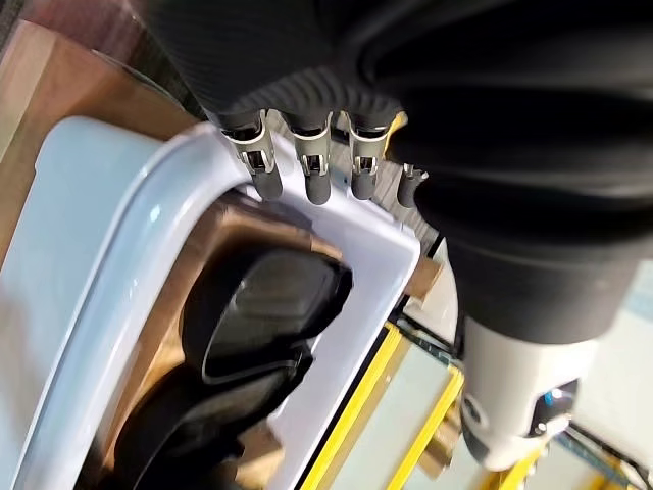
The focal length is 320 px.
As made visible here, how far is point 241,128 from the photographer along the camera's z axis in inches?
4.67

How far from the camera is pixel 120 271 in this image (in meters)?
0.16

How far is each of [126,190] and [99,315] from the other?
0.07 m

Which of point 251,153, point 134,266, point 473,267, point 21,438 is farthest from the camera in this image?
point 21,438

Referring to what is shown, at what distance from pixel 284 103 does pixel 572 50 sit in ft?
0.21

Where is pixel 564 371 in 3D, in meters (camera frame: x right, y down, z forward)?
(0.046, 0.022, 0.064)

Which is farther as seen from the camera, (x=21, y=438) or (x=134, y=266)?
(x=21, y=438)

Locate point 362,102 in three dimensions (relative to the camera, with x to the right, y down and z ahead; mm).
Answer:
(7, -41, 82)

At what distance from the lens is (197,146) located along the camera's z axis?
168mm

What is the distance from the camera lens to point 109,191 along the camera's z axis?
17.2cm

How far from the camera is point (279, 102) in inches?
3.35

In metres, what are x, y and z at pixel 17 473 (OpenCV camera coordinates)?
(-0.186, 0.123, 0.184)

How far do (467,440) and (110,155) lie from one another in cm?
21.1

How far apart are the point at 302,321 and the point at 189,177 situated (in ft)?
0.96

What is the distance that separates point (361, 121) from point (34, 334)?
226 mm

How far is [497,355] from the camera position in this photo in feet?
0.23

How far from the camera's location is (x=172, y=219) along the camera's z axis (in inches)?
6.42

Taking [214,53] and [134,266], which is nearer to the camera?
[214,53]

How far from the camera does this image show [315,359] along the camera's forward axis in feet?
1.73

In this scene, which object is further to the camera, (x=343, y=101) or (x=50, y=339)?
(x=50, y=339)

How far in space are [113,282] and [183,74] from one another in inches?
4.89

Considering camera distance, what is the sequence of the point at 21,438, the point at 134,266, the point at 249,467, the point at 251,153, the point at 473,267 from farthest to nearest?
the point at 249,467, the point at 21,438, the point at 134,266, the point at 251,153, the point at 473,267

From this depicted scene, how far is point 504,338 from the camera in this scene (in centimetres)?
6.6
